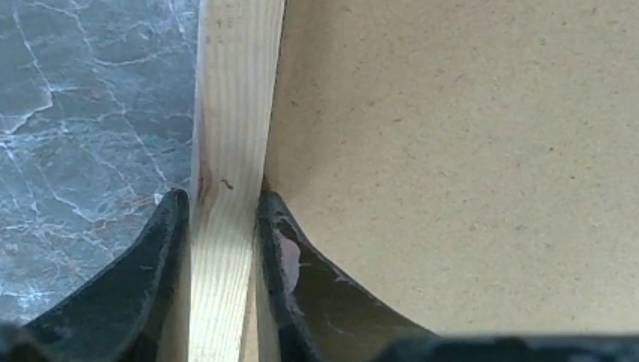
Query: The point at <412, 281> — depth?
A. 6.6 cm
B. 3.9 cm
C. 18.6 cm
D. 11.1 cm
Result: C
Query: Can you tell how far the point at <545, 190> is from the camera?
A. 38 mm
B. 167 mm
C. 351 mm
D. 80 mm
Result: B
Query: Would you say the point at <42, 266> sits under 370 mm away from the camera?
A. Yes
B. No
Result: A
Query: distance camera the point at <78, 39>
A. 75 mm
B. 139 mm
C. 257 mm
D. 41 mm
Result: B
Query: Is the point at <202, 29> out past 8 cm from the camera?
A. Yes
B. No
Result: A
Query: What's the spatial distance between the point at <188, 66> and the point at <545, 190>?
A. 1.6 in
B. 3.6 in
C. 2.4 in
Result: B
